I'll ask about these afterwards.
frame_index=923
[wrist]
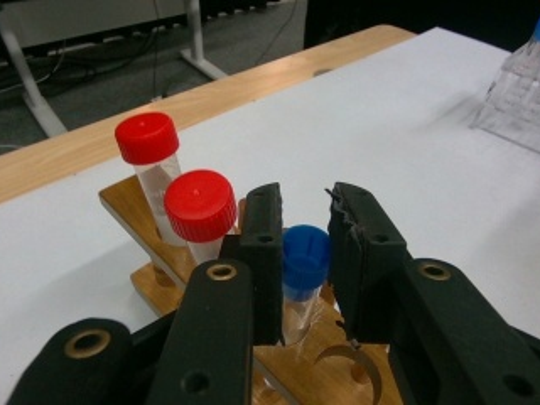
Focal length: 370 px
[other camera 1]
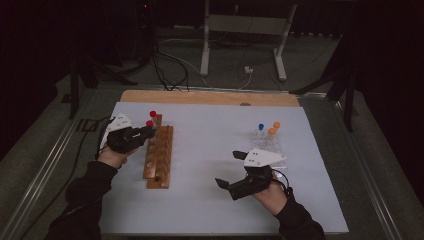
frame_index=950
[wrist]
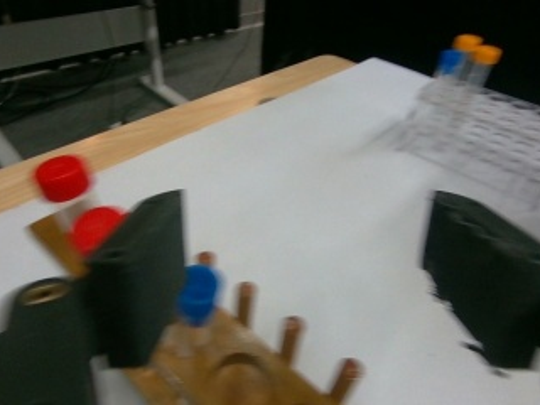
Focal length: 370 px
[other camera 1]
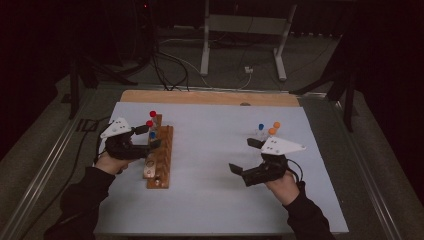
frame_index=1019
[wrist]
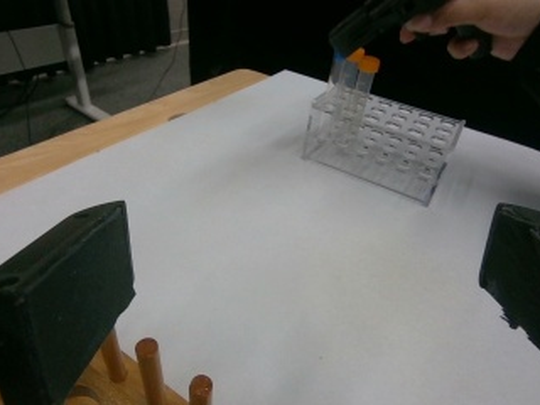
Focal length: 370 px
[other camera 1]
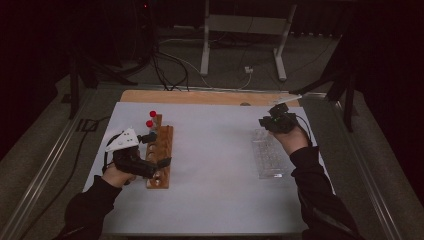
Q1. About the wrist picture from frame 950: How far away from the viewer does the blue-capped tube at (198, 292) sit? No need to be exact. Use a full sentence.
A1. The distance between the lens and the blue-capped tube at (198, 292) is 5 inches.

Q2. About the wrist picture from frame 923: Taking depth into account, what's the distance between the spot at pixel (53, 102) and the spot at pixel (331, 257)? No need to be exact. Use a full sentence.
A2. The distance of the spot at pixel (53, 102) from the spot at pixel (331, 257) is about 71 inches.

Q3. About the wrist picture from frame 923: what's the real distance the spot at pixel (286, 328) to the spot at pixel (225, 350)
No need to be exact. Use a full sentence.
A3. The Euclidean distance from the spot at pixel (286, 328) to the spot at pixel (225, 350) measures 3 inches.

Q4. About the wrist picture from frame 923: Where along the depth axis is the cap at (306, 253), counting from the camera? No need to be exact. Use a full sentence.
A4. The camera is separated from the cap at (306, 253) by 4 inches.

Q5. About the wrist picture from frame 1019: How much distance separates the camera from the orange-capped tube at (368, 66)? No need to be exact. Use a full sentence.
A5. Relative to the camera, the orange-capped tube at (368, 66) sits at a depth of 15 inches.

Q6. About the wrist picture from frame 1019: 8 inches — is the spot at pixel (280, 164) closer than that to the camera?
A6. no

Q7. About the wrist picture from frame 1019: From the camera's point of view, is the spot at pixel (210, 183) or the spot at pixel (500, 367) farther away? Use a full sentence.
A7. Of the spot at pixel (500, 367) and the spot at pixel (210, 183), the more remote from the camera is the spot at pixel (210, 183).

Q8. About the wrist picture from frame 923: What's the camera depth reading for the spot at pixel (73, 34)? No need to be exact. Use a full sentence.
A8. The z-distance from the camera to the spot at pixel (73, 34) is 58 inches.

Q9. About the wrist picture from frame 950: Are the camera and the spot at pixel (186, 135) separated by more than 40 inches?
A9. no

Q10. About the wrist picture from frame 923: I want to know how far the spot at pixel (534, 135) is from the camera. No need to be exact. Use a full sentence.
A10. Along the camera's viewing axis, the spot at pixel (534, 135) is 14 inches out.

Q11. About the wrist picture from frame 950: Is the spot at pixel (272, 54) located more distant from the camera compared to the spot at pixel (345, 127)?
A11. yes

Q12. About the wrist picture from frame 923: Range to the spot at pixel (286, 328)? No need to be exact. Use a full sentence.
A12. Looking through the camera, the spot at pixel (286, 328) is about 5 inches away.

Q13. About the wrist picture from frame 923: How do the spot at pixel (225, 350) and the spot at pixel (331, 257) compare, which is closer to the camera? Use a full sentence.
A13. Of the spot at pixel (225, 350) and the spot at pixel (331, 257), the camera is closer to the spot at pixel (225, 350).

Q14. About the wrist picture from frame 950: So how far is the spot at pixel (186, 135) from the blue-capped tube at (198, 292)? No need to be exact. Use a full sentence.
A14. Measured in 3D, the distance from the spot at pixel (186, 135) to the blue-capped tube at (198, 292) is 13 inches.

